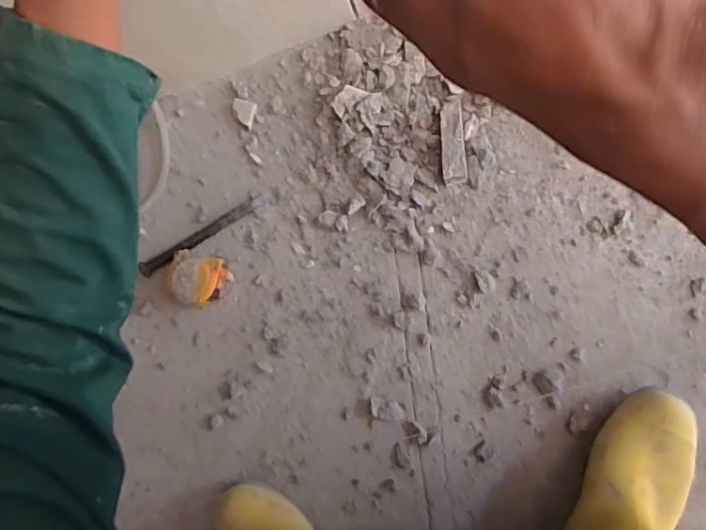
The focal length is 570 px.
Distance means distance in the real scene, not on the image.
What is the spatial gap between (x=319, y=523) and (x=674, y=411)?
406 millimetres

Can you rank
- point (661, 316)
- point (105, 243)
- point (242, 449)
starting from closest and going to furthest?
1. point (105, 243)
2. point (661, 316)
3. point (242, 449)

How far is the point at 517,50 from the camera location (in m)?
0.161

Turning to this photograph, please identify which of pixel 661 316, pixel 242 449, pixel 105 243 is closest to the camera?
pixel 105 243

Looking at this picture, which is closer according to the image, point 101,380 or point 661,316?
point 101,380

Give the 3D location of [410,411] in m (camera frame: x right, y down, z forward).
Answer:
(0.066, 0.167, 0.647)

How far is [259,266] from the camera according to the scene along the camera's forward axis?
0.687 metres

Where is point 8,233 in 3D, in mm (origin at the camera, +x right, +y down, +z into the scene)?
(-177, -16, 302)

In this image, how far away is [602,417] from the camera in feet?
1.999

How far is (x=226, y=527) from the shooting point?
635 millimetres

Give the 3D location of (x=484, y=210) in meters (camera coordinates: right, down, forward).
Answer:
(0.149, -0.061, 0.634)

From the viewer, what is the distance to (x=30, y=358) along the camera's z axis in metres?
0.318

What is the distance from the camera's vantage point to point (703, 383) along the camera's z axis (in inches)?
23.22

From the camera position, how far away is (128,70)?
0.305 m

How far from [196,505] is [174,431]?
3.63 inches

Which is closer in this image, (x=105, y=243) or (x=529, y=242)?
(x=105, y=243)

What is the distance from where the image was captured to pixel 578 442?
617 mm

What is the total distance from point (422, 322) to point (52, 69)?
464 mm

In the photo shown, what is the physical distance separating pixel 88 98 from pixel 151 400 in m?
0.520

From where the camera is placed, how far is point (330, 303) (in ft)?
2.194

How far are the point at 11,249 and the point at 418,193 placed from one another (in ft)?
1.430

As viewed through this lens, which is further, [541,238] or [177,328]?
[177,328]

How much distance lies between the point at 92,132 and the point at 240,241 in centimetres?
39.7
